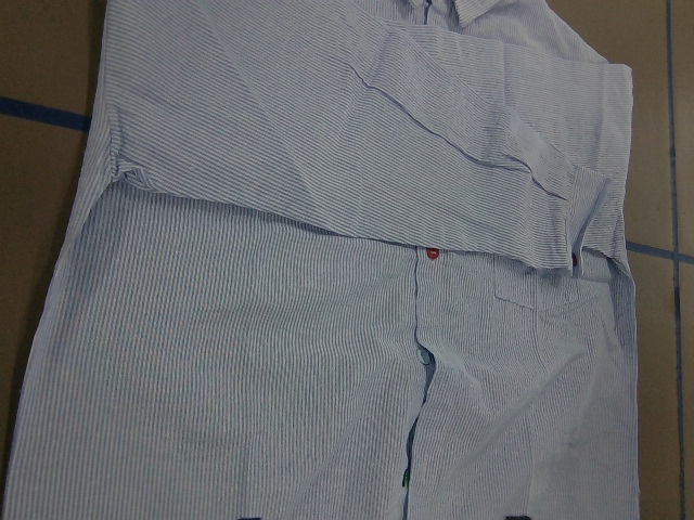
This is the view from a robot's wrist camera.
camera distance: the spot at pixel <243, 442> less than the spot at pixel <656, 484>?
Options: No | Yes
Yes
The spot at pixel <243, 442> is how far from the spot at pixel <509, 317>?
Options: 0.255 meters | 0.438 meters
0.255 meters
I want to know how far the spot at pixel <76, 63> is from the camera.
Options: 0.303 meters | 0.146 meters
0.303 meters
